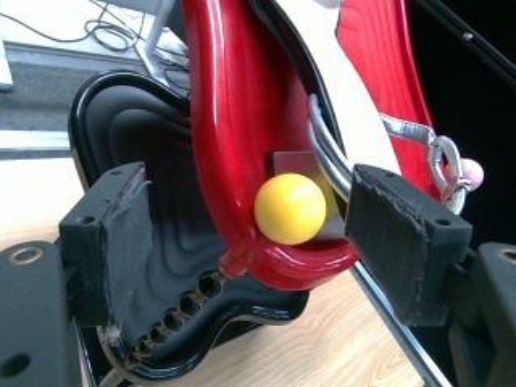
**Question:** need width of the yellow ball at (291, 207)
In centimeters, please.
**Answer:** In reality, the yellow ball at (291, 207) is 3.0 cm wide.

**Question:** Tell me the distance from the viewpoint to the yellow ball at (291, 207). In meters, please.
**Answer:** The yellow ball at (291, 207) lies at roughly 0.146 m from the camera.

